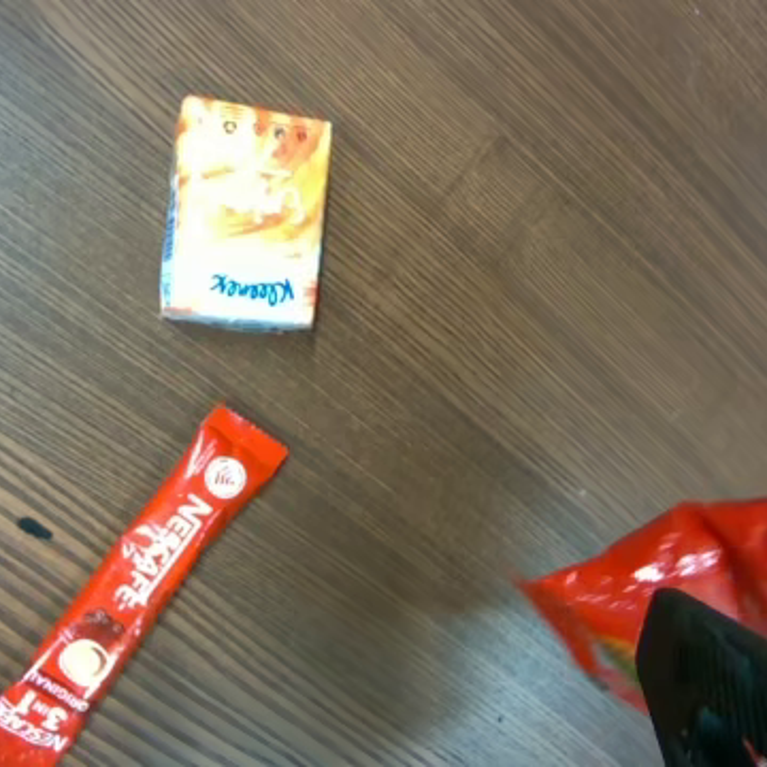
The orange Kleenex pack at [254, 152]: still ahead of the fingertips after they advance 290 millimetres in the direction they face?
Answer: no
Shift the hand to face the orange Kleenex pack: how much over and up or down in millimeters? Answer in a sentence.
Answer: Adjust 14 millimetres to the left and 40 millimetres up.
